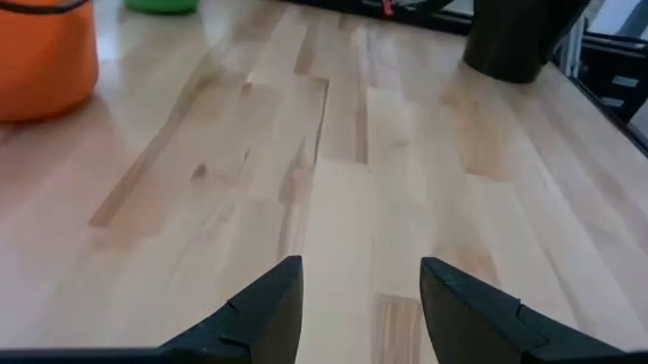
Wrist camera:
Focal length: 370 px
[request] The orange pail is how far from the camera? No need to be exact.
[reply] 24cm
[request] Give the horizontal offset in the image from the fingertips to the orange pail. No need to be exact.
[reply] left: 21cm
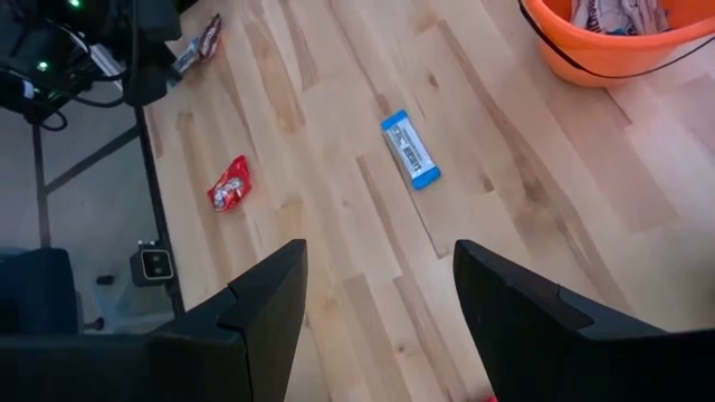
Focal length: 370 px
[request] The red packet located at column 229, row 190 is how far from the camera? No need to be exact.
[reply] 51cm
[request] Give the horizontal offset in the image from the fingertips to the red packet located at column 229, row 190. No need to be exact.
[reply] left: 19cm
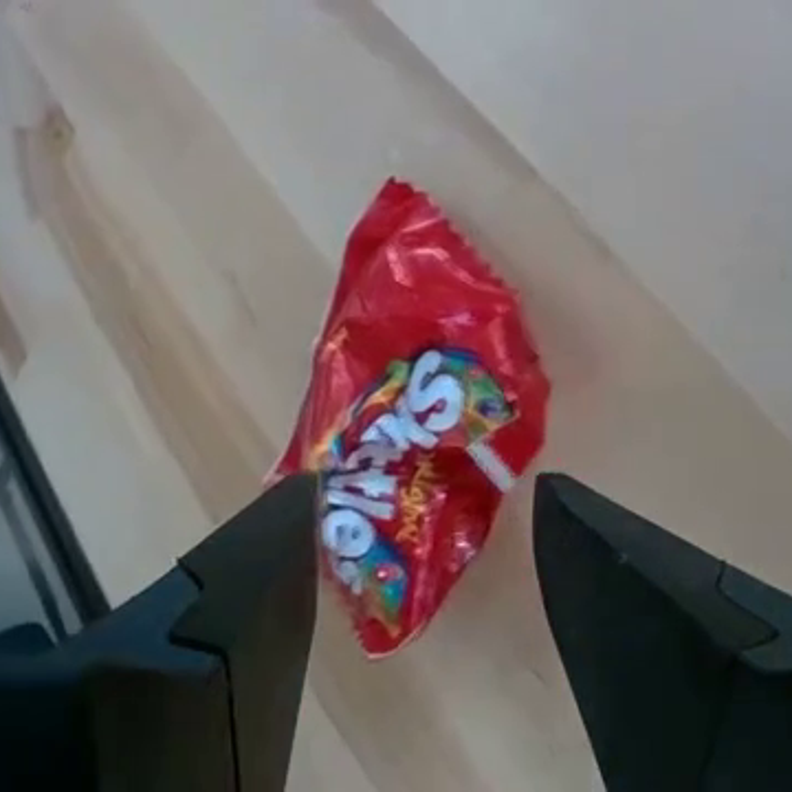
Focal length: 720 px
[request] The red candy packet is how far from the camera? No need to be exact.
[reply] 13cm
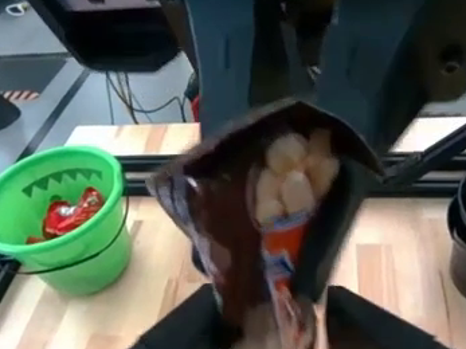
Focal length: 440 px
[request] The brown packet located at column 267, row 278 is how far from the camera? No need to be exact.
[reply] 8cm
